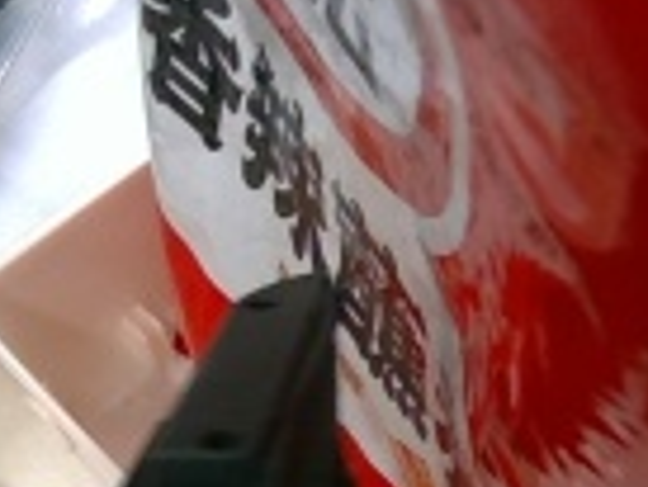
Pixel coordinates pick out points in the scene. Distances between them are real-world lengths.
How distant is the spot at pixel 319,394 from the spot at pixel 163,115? ~0.093 m
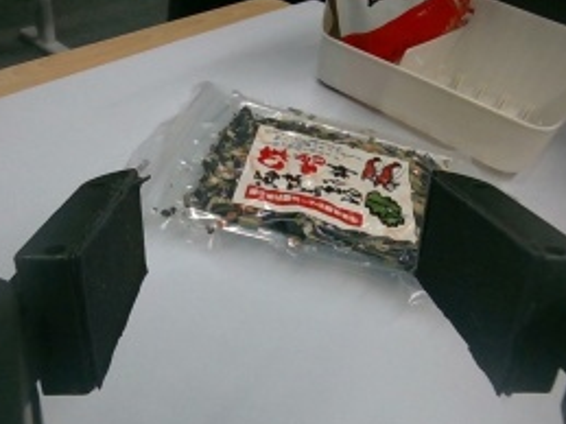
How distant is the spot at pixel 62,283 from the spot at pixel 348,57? ~0.408 m
